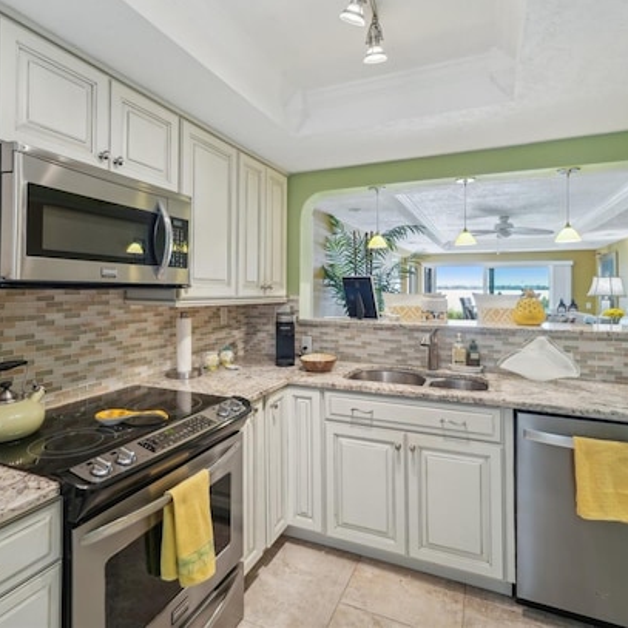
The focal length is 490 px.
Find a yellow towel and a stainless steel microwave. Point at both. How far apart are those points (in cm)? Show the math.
Yellow towel: pixel (189, 533), depth ~ 136.3 cm
Stainless steel microwave: pixel (82, 224), depth ~ 141.1 cm
Gap across the image ~ 92.1 cm
Depth gap = 141.1 - 136.3 = 4.8 cm
Distance = sqrt(gap across the image**2 + depth gap**2) = sqrt(92.1**2 + 4.8**2) = 92.2 cm
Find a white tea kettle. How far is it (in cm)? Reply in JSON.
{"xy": [6, 409], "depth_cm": 131.8}
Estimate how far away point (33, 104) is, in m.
1.32
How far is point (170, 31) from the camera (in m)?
1.41
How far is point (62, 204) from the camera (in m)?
1.35
